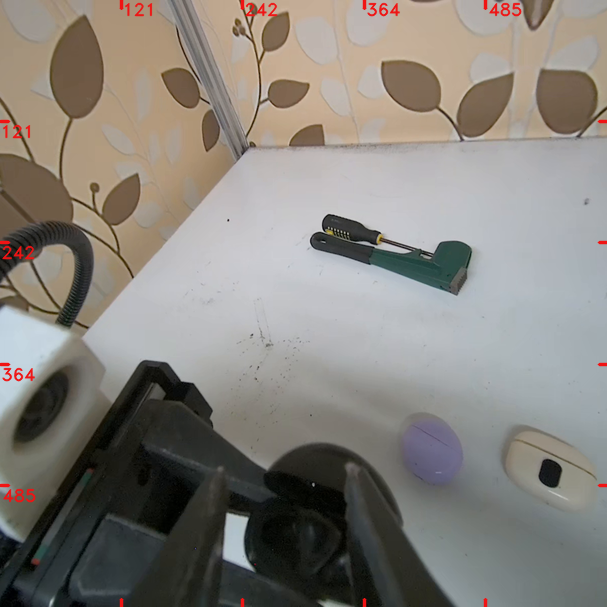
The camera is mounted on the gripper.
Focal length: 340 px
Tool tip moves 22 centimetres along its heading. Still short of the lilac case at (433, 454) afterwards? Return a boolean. false
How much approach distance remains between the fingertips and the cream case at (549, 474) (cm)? It's 11.0 centimetres.
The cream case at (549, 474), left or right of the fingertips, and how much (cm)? Something like 19.9 centimetres to the right.
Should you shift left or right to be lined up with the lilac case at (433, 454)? That's right.
